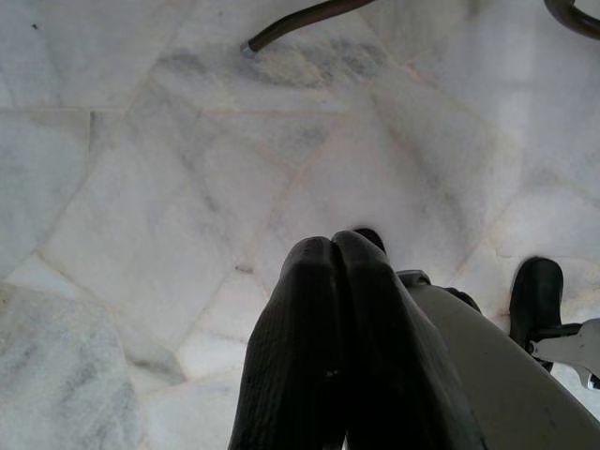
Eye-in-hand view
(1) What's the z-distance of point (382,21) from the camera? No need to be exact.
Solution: About 610 mm.
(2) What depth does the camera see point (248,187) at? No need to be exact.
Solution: Its depth is about 642 mm.
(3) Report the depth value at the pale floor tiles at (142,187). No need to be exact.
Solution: About 661 mm from the camera.
